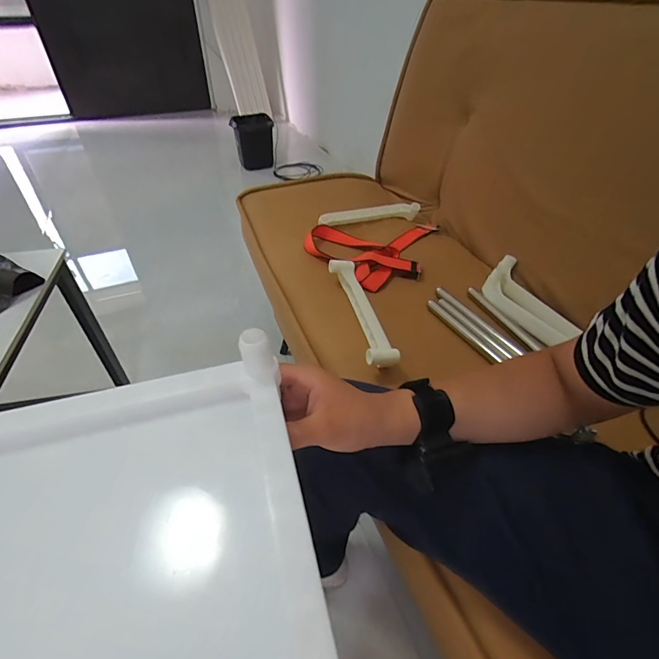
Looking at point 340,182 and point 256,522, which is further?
point 340,182

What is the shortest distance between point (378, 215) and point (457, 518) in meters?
0.90

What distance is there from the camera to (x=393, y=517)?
0.41 metres

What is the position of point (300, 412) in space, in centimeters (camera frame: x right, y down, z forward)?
(-2.5, 7.3, 33.8)

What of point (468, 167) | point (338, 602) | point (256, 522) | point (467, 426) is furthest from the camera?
point (468, 167)

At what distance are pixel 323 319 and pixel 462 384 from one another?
0.40 metres

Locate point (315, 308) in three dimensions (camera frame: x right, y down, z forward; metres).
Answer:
(-0.029, -0.043, 0.783)

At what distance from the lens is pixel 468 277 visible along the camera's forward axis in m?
0.87

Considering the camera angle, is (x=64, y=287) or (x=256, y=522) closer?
(x=256, y=522)

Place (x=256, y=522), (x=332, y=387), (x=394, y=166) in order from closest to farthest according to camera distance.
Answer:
(x=332, y=387), (x=256, y=522), (x=394, y=166)

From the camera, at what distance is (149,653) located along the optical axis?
0.39 metres

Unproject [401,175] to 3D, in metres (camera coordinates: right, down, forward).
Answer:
(0.298, -0.633, 1.586)

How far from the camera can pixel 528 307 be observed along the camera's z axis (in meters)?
0.79

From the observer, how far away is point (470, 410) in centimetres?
37.4

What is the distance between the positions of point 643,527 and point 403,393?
0.24m

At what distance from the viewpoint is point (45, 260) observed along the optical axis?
2.484ft

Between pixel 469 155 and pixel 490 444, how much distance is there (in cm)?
96.8

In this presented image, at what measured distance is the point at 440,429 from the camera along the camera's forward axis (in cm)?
35.7

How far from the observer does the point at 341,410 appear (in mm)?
310

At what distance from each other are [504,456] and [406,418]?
13.1 cm

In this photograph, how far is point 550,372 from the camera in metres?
0.39

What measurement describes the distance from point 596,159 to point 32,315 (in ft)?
3.38

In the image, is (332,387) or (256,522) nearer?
(332,387)
